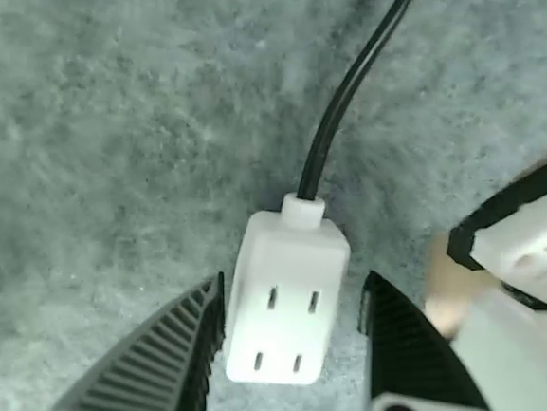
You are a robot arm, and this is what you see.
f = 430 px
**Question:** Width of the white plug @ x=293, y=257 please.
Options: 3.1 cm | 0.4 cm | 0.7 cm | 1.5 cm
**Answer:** 3.1 cm

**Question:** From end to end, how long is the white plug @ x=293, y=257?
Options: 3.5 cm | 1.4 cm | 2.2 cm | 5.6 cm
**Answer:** 5.6 cm

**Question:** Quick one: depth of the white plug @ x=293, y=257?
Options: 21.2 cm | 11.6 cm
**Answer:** 11.6 cm

